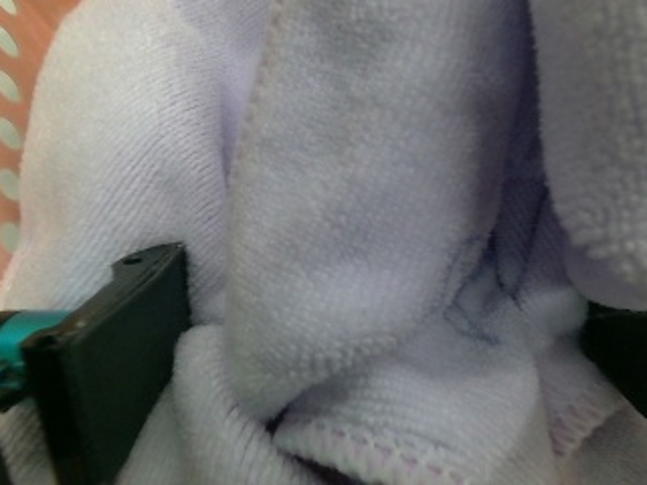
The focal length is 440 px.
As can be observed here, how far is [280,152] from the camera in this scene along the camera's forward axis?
0.206 ft

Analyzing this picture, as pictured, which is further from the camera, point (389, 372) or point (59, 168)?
point (59, 168)

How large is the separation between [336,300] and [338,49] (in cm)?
3.3

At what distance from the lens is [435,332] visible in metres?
0.07

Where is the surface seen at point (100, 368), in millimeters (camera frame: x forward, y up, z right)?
(65, -18, -32)

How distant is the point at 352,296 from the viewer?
2.36 inches

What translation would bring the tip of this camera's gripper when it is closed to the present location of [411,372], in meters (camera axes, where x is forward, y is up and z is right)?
(-0.050, -0.011, -0.002)

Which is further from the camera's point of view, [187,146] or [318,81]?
[187,146]

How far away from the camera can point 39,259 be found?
0.294ft

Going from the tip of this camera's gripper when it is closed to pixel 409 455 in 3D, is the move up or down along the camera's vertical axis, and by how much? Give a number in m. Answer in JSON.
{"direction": "down", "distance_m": 0.021}

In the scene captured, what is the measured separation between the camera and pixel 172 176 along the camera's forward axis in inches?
3.66

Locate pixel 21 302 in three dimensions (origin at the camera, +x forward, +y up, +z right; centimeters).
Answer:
(8.7, -1.2, -5.8)

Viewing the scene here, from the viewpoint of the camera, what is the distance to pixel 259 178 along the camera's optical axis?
0.212ft

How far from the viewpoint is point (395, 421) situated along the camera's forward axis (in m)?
0.06

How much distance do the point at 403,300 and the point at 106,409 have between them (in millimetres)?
47

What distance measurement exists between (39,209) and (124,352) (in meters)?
0.05

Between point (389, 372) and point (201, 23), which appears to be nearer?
point (389, 372)

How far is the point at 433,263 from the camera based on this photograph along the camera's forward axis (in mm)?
62

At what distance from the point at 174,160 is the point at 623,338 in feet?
0.30

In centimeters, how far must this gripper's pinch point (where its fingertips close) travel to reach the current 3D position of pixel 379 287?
5.3

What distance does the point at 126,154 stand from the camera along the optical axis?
0.09m

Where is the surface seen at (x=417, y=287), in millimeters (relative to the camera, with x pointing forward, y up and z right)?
(62, -6, 13)

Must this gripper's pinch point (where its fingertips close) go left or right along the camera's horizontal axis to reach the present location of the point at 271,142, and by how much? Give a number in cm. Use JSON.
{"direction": "left", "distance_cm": 2.2}

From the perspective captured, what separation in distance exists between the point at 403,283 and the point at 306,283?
14 millimetres

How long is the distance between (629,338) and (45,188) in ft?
0.38
